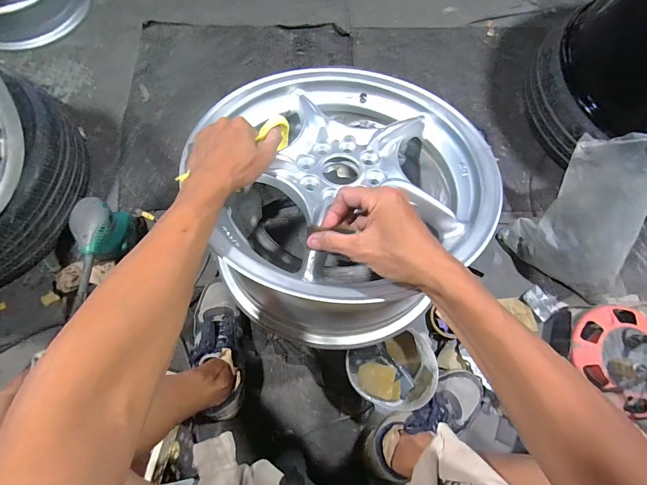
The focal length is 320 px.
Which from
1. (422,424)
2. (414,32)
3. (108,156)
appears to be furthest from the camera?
(414,32)

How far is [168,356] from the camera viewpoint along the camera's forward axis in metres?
0.25

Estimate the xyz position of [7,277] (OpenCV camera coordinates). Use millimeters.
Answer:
(-670, 73, 672)

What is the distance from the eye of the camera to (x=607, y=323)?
62.9cm

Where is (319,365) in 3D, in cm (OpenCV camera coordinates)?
(-0.8, 25.1, 64.7)

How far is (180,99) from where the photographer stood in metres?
0.87

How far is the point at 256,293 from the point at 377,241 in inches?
9.69

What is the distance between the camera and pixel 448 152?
0.48m

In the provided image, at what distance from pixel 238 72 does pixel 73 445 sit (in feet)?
3.05

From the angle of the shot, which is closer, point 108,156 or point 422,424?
point 422,424

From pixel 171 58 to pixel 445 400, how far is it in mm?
1085

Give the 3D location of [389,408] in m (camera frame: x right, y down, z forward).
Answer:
(0.125, 0.315, 0.603)

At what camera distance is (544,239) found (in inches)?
26.37

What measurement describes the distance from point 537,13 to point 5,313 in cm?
158.0

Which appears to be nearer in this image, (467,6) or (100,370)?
(100,370)

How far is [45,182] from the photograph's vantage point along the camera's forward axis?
639mm

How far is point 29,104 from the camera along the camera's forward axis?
0.66m

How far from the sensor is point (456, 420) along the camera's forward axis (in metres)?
0.61

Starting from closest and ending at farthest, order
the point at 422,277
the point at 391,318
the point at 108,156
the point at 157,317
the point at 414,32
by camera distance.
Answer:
the point at 157,317
the point at 422,277
the point at 391,318
the point at 108,156
the point at 414,32

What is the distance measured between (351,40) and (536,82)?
1.642 ft

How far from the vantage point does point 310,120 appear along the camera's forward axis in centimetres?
47.1

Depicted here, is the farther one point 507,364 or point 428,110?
point 428,110

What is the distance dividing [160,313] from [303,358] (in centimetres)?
46.2
